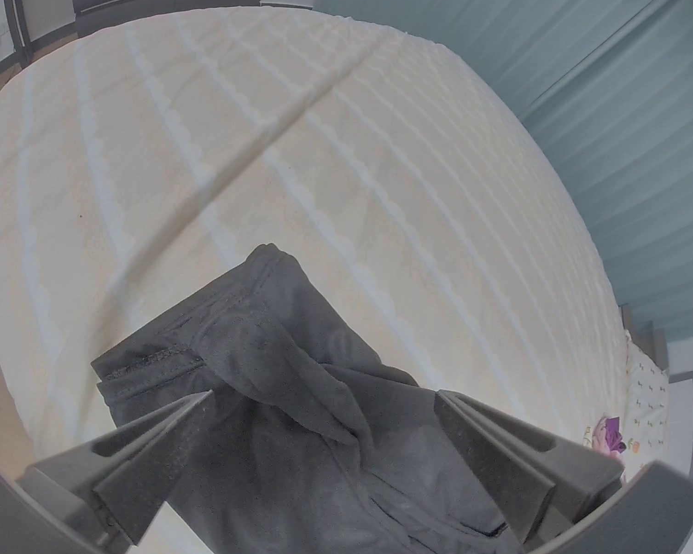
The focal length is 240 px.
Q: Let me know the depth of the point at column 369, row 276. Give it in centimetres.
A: Depth: 20 centimetres.
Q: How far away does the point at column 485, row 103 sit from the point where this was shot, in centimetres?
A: Depth: 59 centimetres.
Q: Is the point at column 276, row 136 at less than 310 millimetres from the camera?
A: yes
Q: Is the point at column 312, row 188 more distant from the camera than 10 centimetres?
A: yes
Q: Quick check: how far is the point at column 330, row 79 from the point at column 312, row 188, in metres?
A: Roughly 0.21 metres in a straight line.
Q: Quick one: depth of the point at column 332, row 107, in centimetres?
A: Close to 26 centimetres.
